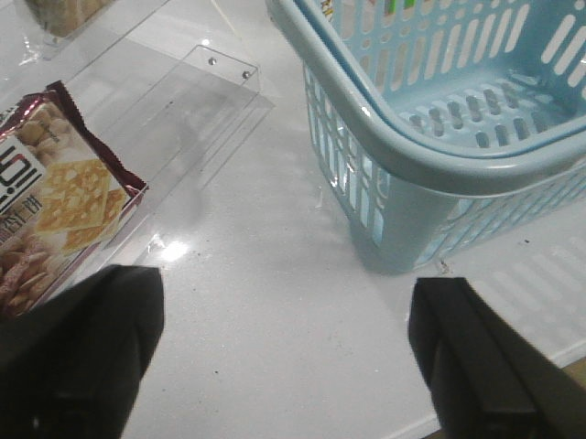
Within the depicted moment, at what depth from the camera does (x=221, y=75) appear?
507 mm

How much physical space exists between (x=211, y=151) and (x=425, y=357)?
0.38 meters

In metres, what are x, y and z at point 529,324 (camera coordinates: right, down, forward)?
(0.178, 0.094, 0.341)

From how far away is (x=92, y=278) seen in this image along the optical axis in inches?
3.78

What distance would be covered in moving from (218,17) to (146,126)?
0.628 feet

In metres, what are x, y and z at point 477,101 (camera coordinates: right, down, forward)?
(0.188, -0.099, 0.462)

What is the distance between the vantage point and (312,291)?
36.1cm

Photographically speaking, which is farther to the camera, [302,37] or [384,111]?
[302,37]

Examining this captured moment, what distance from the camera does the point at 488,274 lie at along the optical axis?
1.194 ft

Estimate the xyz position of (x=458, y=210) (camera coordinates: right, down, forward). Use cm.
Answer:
(9.9, 0.7, 27.2)

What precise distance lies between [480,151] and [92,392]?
18.2cm

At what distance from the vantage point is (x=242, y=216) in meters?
0.40

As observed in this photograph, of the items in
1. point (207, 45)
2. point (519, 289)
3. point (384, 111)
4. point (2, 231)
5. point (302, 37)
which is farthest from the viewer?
point (207, 45)

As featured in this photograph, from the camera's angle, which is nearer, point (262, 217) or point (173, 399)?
point (173, 399)

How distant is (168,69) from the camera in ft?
1.70

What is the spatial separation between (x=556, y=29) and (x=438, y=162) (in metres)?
0.34

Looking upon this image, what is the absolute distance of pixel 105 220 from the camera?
372 millimetres

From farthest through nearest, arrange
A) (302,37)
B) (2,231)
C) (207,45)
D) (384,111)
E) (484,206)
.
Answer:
(207,45)
(2,231)
(484,206)
(302,37)
(384,111)

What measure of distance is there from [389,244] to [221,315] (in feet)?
0.47

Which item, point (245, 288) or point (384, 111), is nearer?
point (384, 111)

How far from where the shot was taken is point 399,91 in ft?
1.47

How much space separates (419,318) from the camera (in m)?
0.10

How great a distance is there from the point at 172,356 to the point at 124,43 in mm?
387
